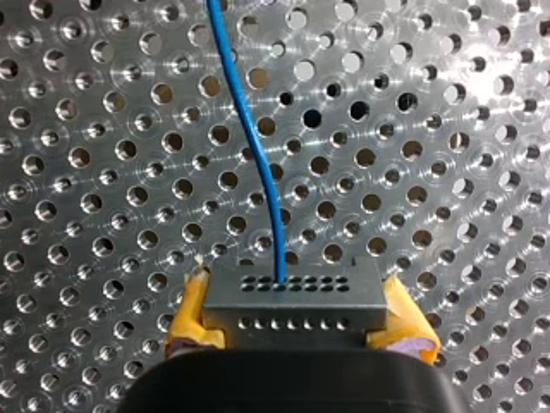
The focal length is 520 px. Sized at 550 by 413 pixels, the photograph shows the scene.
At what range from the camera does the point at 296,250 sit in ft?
0.76

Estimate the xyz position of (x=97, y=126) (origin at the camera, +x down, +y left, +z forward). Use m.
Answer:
(-0.034, 0.076, 0.226)

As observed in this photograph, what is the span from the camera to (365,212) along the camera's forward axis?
227 millimetres

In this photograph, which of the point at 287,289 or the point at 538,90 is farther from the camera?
the point at 538,90

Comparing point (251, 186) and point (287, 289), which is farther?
point (251, 186)

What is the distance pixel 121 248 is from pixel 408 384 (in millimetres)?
175

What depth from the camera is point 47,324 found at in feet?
0.79

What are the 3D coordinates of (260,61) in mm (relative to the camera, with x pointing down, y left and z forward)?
(-60, 6, 215)

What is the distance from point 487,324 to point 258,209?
119mm

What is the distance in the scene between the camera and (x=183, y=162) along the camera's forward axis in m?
0.22

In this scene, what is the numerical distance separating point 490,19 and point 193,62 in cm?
12.2

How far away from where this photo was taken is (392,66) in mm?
214

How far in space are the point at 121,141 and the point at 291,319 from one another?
0.13 meters

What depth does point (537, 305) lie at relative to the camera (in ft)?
0.77

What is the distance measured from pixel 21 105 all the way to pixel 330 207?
5.40 inches

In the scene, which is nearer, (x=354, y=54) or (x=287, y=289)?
(x=287, y=289)

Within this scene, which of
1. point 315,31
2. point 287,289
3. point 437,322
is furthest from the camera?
point 437,322

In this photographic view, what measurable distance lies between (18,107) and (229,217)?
0.10m

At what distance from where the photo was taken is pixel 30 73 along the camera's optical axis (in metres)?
0.22

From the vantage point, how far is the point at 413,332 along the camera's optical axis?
11.9cm

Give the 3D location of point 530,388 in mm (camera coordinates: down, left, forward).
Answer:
(87, -122, 244)

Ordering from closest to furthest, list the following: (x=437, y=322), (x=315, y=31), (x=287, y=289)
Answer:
(x=287, y=289)
(x=315, y=31)
(x=437, y=322)

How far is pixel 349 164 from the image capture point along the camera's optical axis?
22.3 cm
